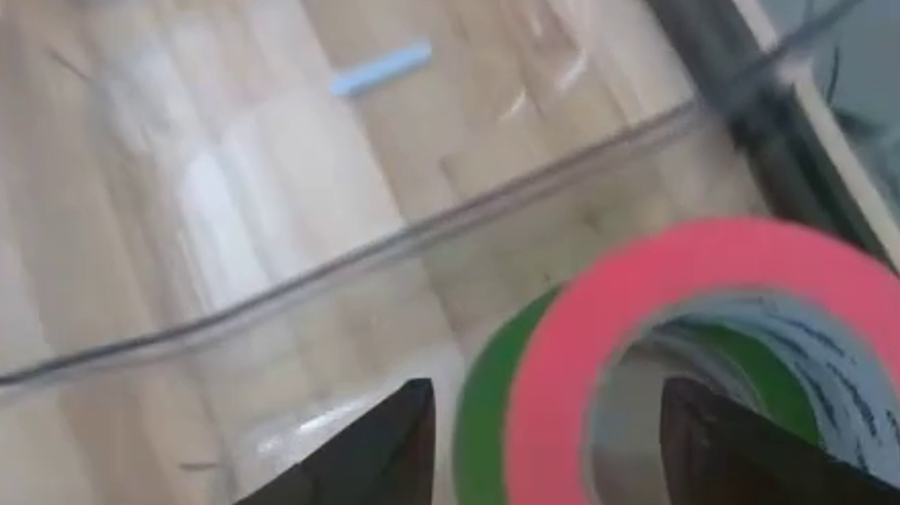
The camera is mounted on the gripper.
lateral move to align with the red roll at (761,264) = 6 cm right.
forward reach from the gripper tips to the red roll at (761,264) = 7 cm.
